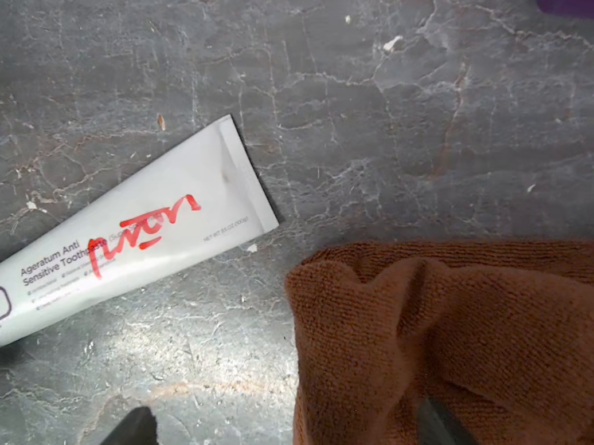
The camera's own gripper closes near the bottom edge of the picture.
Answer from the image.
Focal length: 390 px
depth of the tube located at (190, 207) (millimeters) ... 170
the brown terry cloth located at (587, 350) side relative to gripper (left/right) ... right
the tube located at (190, 207) lateral position vs fingertips (millimeters; positive means right) ... -42
the brown terry cloth range from camera (millimeters) ... 102
